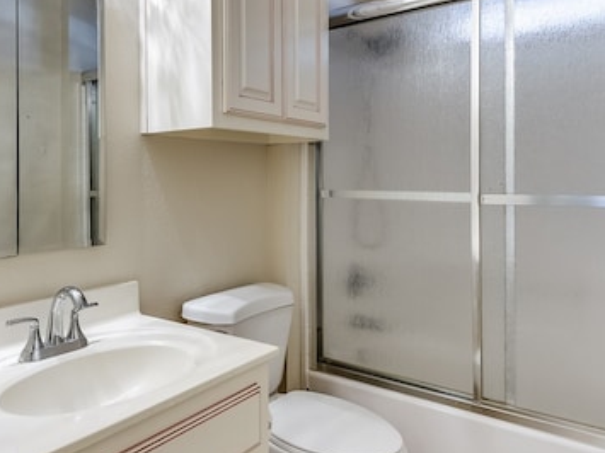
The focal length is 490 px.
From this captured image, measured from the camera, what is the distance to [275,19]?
58.3 inches

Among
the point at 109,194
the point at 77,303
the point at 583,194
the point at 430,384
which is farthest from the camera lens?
the point at 430,384

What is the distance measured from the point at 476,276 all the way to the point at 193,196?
105 cm

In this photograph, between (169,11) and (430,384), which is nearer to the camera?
(169,11)

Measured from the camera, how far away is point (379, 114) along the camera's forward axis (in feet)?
6.54

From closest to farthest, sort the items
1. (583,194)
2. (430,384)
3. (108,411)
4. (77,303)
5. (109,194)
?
(108,411) < (77,303) < (109,194) < (583,194) < (430,384)

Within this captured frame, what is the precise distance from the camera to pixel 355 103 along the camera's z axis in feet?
6.72

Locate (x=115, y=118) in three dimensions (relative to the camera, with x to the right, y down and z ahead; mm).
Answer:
(-552, -319, 1367)

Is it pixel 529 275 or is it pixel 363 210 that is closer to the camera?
pixel 529 275

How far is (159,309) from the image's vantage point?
1.58 metres

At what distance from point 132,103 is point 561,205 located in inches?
55.8

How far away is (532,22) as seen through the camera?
1.67 m

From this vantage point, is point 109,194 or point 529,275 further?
point 529,275

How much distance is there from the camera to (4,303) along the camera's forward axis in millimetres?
1150

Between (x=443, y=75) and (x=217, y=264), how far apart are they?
1105 millimetres

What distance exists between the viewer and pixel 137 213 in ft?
4.83

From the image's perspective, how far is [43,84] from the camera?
1178 mm

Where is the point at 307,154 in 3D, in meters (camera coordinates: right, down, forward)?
(0.02, -0.32, 2.10)

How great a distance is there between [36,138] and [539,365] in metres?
1.73

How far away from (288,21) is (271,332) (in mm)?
1085

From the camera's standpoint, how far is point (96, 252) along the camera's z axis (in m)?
1.36

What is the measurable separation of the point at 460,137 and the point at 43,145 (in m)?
1.40

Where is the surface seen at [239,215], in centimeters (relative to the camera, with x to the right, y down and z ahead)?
(-25, -5, 191)
